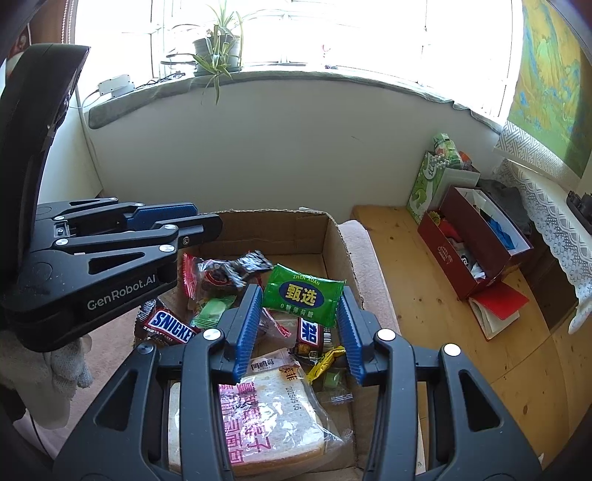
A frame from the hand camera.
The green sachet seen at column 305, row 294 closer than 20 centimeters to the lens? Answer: yes
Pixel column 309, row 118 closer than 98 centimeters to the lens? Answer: yes
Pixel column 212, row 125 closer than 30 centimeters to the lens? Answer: no
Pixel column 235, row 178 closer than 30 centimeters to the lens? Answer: no
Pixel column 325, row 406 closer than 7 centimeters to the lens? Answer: no
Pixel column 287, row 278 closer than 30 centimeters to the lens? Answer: yes
